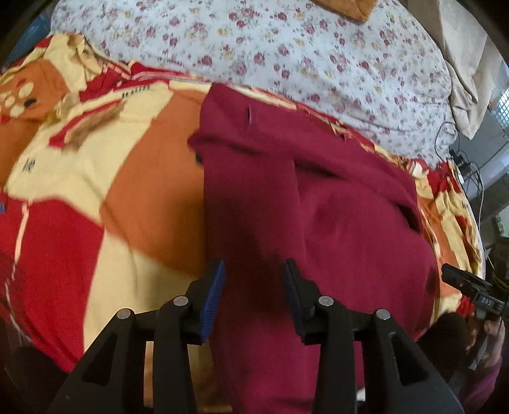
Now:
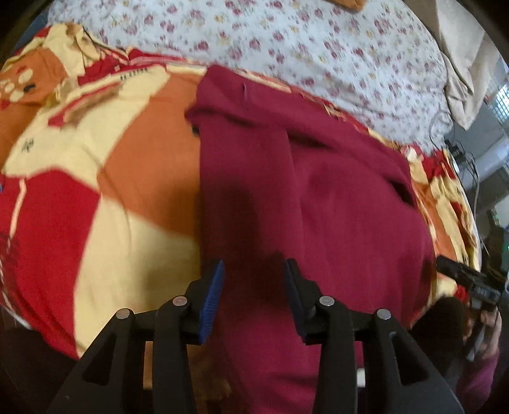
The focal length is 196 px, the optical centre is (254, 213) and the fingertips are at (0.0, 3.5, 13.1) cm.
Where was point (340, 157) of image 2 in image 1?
[347, 184]
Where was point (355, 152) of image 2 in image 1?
[361, 177]
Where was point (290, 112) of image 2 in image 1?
[296, 139]
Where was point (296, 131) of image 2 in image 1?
[302, 159]
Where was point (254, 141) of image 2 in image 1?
[259, 172]
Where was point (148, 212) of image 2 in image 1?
[153, 249]
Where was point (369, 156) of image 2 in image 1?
[375, 180]
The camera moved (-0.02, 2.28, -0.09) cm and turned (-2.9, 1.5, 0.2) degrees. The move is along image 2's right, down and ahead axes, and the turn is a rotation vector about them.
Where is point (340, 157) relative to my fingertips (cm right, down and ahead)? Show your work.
Same point in image 1: (347, 184)
Lens distortion: too large to triangulate
Estimated depth ≈ 21.2 cm
Right of the camera ≈ 10.4 cm
Down from the camera ≈ -6.7 cm
From the fingertips = (right, down, depth) − fingertips = (10.4, -6.7, 21.2) − (0.0, 3.5, 13.1) = (10.4, -10.2, 8.1) cm
If I closed now, would that point be between the fingertips? no
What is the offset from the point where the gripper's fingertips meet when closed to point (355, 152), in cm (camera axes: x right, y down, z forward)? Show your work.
Same point in image 1: (361, 177)
Lens distortion: too large to triangulate
Estimated depth ≈ 23.2 cm
Right of the camera ≈ 13.7 cm
Down from the camera ≈ -8.2 cm
From the fingertips = (right, down, depth) − fingertips = (13.7, -8.2, 23.2) − (0.0, 3.5, 13.1) = (13.7, -11.7, 10.1) cm
If I closed now, would that point be between the fingertips? no
